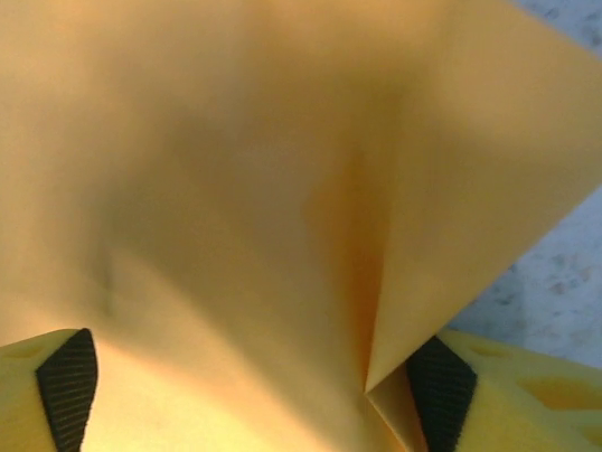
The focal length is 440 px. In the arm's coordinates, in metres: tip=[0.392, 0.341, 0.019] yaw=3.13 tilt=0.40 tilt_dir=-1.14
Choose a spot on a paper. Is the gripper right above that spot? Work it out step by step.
Paper: at (247, 147)
Where the gripper would land: (256, 338)
Error right in the picture: about -0.002 m
Error up in the picture: about 0.044 m
Picture right, in the arm's axes = (cos(yaw), sin(yaw)) = (cos(3.13), sin(3.13)) = (-1.000, 0.012)
Picture up, in the arm's axes = (-sin(yaw), cos(yaw)) = (-0.012, -1.000)
Move = error right * picture right + error up * picture up = -0.002 * (-1.000, 0.012) + 0.044 * (-0.012, -1.000) = (0.001, -0.044) m
Target = tip + move = (0.392, 0.341) + (0.001, -0.044) = (0.393, 0.297) m
Distance to move = sqrt(0.001^2 + (-0.044)^2) = 0.044 m
Lined up (within 0.02 m)? 0.044 >= 0.02, so no
